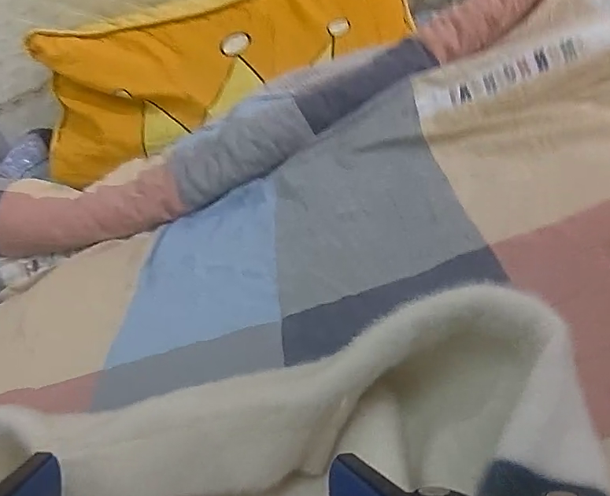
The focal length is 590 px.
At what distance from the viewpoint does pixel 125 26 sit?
2.957 feet

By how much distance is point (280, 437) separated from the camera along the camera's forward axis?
0.925 feet

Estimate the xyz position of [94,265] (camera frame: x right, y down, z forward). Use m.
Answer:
(-0.234, 0.017, 0.619)

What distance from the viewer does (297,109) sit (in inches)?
25.17

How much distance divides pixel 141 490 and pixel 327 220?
0.30 metres

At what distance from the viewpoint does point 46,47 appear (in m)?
0.90

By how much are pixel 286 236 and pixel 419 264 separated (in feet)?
0.47

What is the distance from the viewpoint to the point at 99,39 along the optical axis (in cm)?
89.7

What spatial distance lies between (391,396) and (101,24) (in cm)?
87.4

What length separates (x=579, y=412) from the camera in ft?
0.77

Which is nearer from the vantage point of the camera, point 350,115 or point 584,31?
point 584,31

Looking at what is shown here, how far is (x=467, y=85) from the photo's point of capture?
56.4 cm

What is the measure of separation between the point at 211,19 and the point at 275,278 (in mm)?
560

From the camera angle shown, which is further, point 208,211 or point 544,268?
point 208,211

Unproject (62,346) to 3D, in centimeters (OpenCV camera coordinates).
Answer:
(-23.4, 9.3, 52.3)

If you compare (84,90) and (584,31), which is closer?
(584,31)

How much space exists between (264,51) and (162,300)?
1.462 feet

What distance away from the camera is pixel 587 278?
35.1 cm

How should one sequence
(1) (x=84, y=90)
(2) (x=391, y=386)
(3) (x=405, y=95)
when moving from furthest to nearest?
1. (1) (x=84, y=90)
2. (3) (x=405, y=95)
3. (2) (x=391, y=386)

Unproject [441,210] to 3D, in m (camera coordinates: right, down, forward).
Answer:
(0.113, -0.032, 0.475)

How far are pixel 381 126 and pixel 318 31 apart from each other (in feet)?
0.90

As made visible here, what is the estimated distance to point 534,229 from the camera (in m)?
0.41

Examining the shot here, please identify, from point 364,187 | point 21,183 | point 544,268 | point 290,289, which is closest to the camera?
point 544,268
